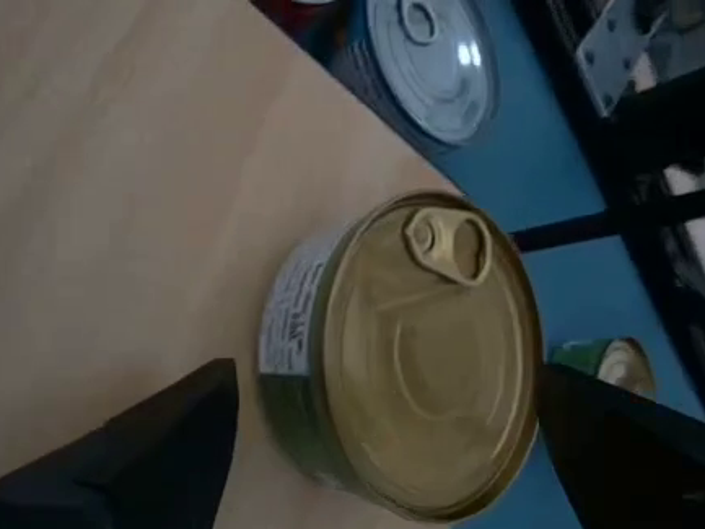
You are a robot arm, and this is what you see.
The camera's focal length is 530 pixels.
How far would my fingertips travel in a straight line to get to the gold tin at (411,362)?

about 2.6 cm

